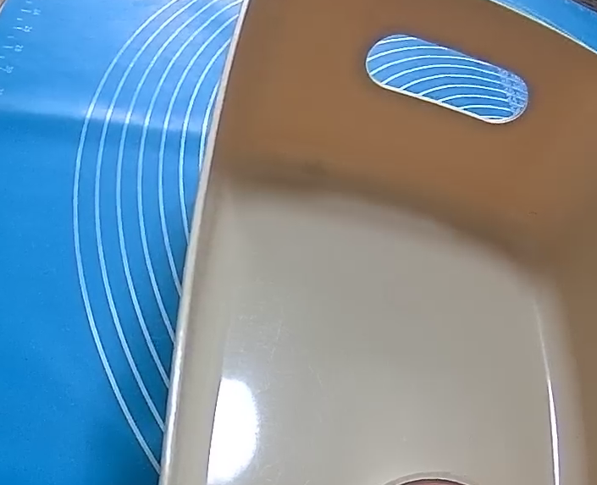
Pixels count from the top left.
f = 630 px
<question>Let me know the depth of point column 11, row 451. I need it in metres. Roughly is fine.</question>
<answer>0.20 metres from the camera.</answer>
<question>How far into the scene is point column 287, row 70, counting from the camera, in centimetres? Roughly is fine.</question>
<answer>About 27 centimetres.</answer>
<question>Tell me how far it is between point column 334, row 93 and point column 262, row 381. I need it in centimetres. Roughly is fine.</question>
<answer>Estimated: 13 centimetres.</answer>
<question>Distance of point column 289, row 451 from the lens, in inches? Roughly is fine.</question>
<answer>9 inches from the camera.</answer>
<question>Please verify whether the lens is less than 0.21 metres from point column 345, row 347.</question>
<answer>No.</answer>
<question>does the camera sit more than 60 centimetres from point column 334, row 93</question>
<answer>No.</answer>
